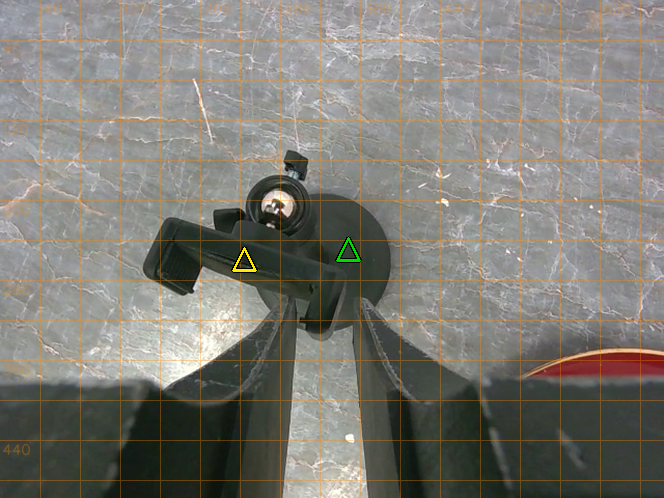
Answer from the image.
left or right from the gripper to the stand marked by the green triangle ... right
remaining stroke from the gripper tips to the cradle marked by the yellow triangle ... 1.3cm
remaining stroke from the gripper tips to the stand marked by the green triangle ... 12.5cm
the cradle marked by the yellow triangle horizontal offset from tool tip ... left by 2.9cm
